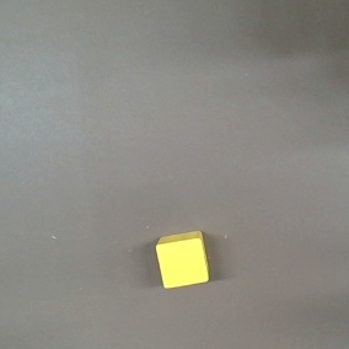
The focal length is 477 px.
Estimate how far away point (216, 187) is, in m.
0.545
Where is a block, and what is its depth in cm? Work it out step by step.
Position in the image: (182, 259)
Opposite edges: (157, 263), (207, 256)
Apparent size = sqrt((207 - 157)**2 + (263 - 256)**2) = 50 px
Physical size ~ 5.3 cm
Depth = focal length * physical size / apparent size = 477 * 5.3 / 50 = 50.6 cm
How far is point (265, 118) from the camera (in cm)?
53.2
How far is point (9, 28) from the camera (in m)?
0.516
